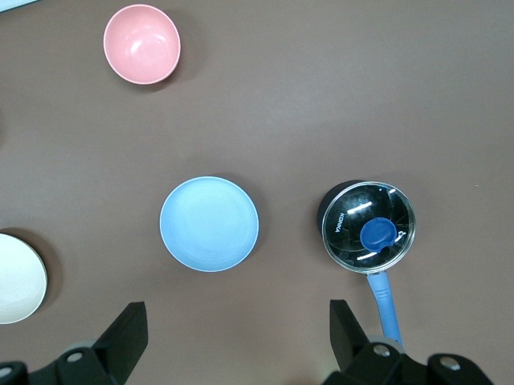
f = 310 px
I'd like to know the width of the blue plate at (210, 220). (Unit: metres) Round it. 0.20 metres.
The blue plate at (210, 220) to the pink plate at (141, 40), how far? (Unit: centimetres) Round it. 37 centimetres.
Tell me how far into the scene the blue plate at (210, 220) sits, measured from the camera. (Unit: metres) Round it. 0.64 metres.
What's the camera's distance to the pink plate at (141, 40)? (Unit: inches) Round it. 23 inches.
